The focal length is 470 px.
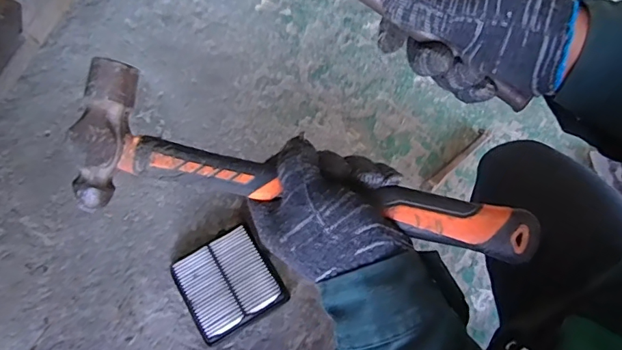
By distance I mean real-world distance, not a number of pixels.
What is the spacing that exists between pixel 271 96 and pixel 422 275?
71.3cm

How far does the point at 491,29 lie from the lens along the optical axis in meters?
0.299

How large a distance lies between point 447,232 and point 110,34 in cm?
99.8

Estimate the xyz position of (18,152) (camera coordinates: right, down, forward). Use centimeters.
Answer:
(-60.2, -4.7, 96.0)

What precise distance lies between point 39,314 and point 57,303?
0.111ft

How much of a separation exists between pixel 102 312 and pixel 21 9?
51.0 cm

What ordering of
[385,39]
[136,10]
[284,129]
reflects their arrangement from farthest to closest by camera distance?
[136,10] > [284,129] > [385,39]

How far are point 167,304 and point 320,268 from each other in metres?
0.627

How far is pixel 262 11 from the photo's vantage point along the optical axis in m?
1.077

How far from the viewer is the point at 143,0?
109.2 cm

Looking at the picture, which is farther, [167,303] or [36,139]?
[36,139]

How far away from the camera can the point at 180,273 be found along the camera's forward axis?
81.8cm

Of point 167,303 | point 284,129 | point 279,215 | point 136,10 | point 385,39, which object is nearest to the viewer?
point 279,215

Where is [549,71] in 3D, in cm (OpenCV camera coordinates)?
(16.1, -7.0, 31.4)

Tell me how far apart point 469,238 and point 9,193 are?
0.931 m

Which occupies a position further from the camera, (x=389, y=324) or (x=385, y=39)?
(x=385, y=39)

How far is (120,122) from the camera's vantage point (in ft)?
1.130

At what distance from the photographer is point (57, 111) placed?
0.988 metres

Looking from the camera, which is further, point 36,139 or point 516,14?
point 36,139

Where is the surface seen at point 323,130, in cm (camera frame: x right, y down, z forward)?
(2.6, -9.0, 94.6)

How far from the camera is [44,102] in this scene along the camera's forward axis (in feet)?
3.281

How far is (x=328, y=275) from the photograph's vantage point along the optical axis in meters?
0.297

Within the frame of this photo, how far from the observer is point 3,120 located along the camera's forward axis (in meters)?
0.988
